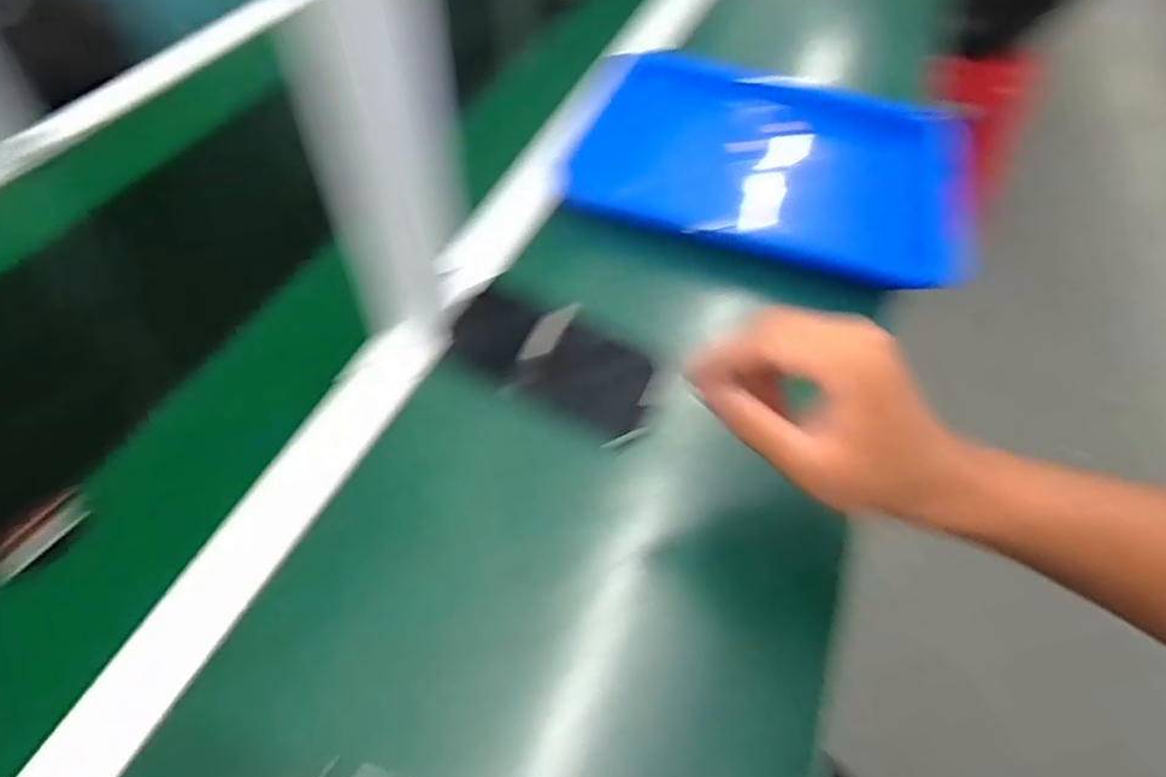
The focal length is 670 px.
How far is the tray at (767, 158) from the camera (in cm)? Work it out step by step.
Opposite edges: (564, 163), (975, 252)
Real size: about 38.2 cm
Size in pixels = sqrt((975 - 564)^2 + (252 - 163)^2) = 421 px
Depth = focal length * real size / size in pixels = 670 * 38.2 / 421 = 60.8 cm
